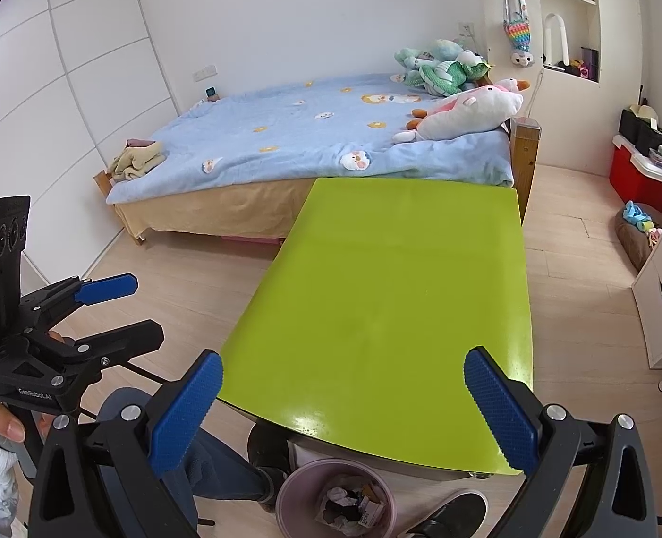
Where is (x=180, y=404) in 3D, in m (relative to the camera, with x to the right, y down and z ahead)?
(-0.047, 0.041, 0.074)

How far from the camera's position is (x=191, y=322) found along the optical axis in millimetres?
1021

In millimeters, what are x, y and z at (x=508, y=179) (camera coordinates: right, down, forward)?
(401, -204, 549)

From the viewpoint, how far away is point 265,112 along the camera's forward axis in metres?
1.362

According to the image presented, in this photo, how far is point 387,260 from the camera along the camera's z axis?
0.493m

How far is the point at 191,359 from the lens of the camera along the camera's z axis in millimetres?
905

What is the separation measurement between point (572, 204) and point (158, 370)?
1.918 m

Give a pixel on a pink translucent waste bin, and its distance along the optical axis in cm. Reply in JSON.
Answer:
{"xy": [290, 496], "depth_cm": 41.5}

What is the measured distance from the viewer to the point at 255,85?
5.666 ft

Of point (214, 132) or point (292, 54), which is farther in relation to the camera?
point (292, 54)

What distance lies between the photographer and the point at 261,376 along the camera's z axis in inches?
15.30

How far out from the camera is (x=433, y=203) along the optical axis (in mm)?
571

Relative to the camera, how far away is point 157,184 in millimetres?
1035

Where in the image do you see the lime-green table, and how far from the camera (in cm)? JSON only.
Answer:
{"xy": [389, 295], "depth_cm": 44.1}

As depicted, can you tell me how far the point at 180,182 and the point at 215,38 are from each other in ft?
4.721

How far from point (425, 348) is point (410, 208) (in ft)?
1.031

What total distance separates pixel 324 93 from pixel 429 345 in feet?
4.836

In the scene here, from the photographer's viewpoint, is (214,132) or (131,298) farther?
(214,132)

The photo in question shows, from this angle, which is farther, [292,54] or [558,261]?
[292,54]
